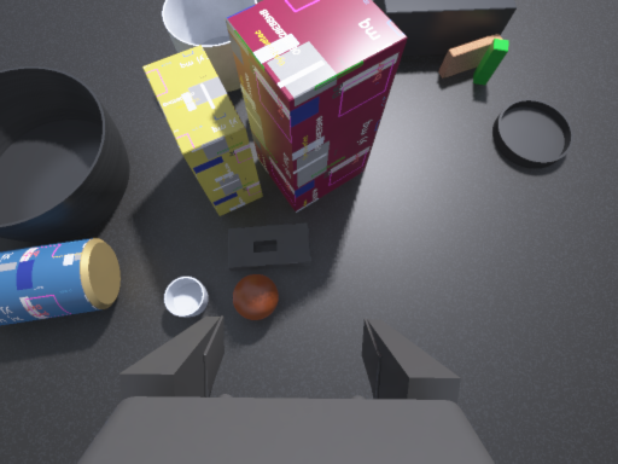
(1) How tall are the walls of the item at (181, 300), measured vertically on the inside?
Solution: 2 cm
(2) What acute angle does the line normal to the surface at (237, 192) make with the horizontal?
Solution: 0°
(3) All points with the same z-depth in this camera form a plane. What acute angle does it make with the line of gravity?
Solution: 71°
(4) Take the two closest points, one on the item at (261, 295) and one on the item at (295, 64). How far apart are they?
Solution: 8 cm
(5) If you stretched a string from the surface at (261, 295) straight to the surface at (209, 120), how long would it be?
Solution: 15 cm
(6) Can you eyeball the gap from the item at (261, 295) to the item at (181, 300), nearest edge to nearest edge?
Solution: 3 cm
